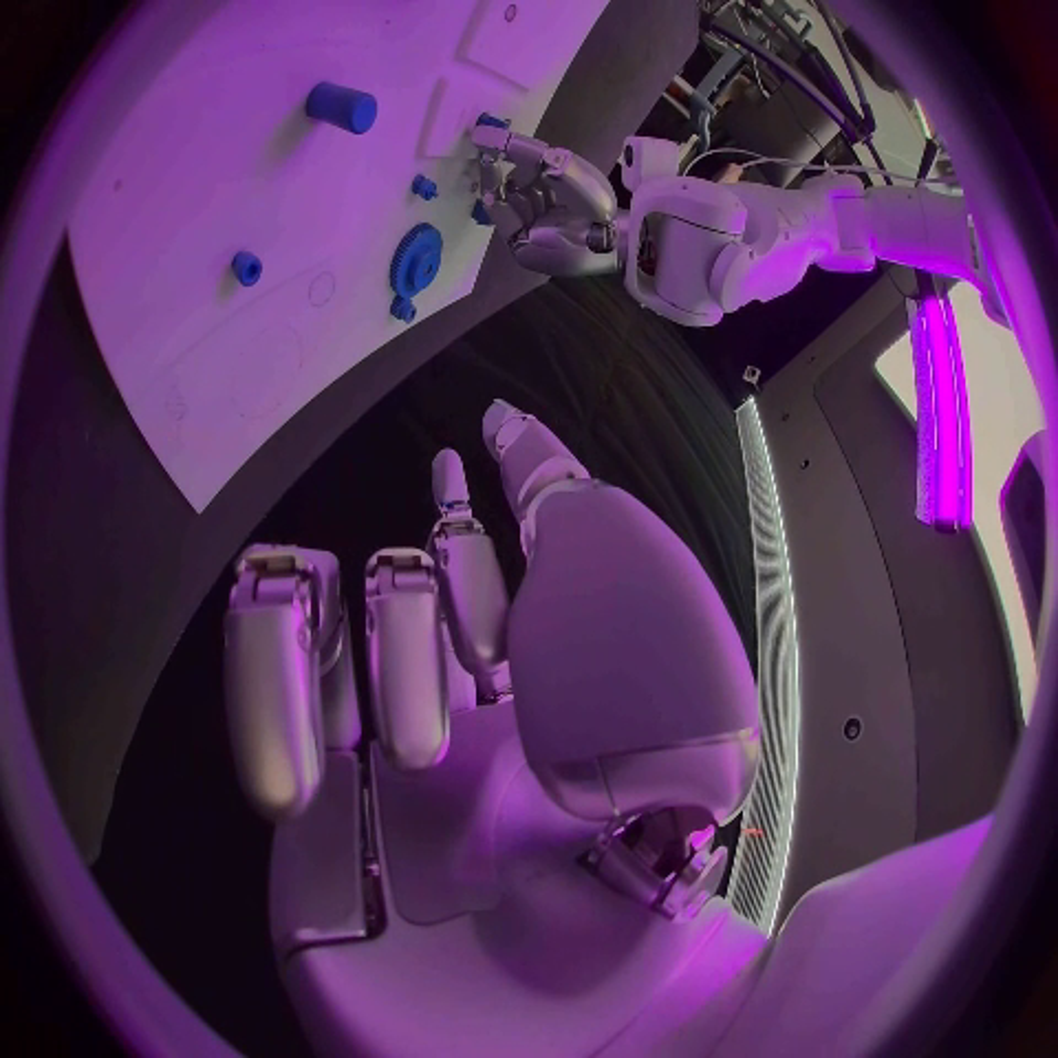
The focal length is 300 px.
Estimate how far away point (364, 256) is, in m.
0.177
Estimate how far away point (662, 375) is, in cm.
146.8
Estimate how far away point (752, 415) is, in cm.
205.5
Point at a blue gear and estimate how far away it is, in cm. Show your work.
Pixel: (417, 258)
Endpoints: (399, 295), (434, 226)
Size in the image = √((434 − 399)² + (295 − 226)²) = 77 px
True size ≈ 6.0 cm
Depth = focal length × true size ÷ size in the image = 300 × 6.0 ÷ 77 = 23.4 cm
